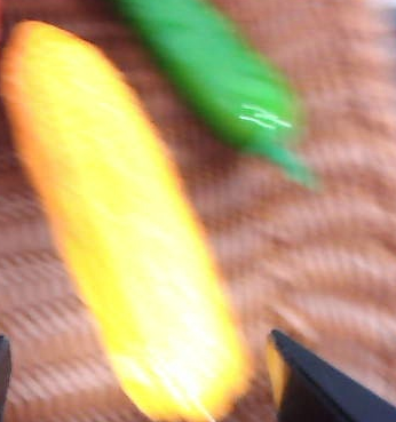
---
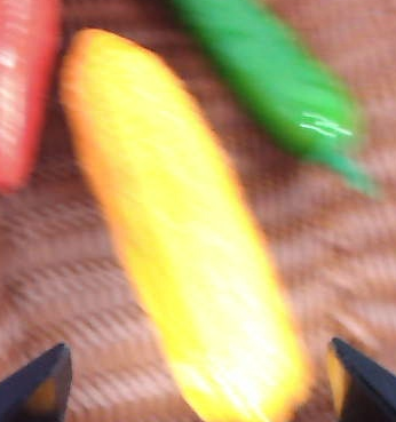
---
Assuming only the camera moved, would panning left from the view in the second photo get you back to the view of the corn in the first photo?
No.

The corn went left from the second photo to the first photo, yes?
Yes.

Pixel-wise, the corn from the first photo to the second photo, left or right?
Right.

